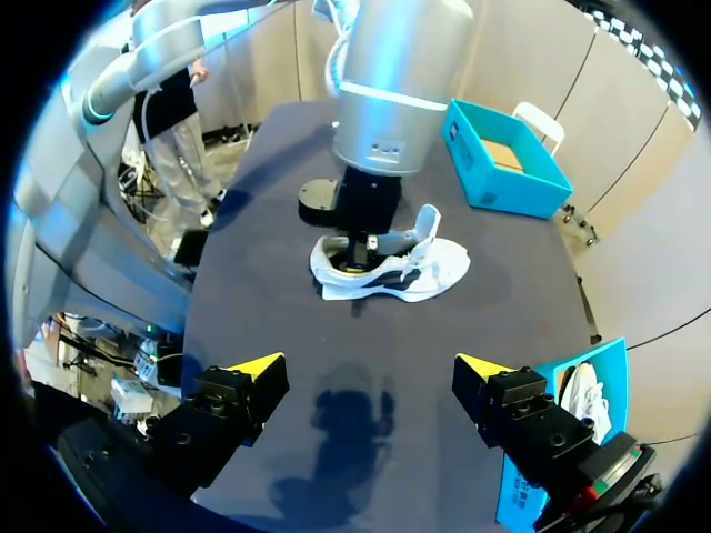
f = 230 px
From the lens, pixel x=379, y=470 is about 0.30m away.
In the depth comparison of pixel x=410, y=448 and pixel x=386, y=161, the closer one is pixel x=386, y=161.
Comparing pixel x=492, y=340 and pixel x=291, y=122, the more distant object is pixel x=291, y=122.
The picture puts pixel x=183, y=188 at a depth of 1.06m.
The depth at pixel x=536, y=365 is 0.38m.
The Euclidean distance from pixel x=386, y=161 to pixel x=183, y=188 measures 1.55m.
